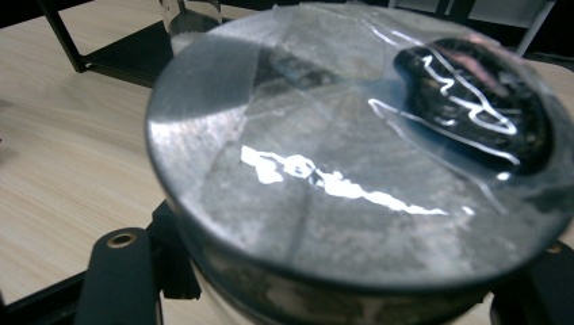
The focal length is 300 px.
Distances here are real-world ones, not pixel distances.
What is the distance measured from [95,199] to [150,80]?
0.537 feet

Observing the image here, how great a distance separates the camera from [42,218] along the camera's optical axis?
20.3 cm

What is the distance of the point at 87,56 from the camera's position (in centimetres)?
36.6

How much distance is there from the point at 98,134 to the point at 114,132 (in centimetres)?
1.4

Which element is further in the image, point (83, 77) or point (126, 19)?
point (126, 19)

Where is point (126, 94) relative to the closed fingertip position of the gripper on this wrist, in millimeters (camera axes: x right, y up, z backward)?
(-183, 81, -207)

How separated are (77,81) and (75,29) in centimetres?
21.3

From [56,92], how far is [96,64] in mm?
59

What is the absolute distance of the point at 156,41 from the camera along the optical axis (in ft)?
1.32

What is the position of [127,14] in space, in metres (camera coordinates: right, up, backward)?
(-0.288, 0.269, -0.530)

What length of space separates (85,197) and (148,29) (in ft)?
1.04

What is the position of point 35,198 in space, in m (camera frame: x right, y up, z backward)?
(-0.185, -0.027, -0.216)

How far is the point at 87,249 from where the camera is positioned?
7.35 inches

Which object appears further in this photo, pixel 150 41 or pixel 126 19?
pixel 126 19

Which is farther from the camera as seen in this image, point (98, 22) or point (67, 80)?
point (98, 22)

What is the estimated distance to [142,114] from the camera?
0.29 meters

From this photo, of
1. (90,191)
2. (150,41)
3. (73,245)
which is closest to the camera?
(73,245)

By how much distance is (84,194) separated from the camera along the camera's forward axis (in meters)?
0.22

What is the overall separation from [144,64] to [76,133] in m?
0.12

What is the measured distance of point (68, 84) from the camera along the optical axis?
33.3 cm

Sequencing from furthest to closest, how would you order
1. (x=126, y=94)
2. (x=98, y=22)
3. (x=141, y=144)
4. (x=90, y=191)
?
(x=98, y=22)
(x=126, y=94)
(x=141, y=144)
(x=90, y=191)

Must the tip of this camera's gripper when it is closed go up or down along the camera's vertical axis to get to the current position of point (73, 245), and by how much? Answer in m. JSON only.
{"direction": "down", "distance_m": 0.048}

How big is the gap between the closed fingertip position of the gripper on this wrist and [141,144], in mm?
202

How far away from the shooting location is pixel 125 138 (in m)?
0.26

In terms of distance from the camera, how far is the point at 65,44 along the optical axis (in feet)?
1.12

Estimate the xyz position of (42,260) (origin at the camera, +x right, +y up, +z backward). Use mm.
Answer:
(-151, -61, -181)
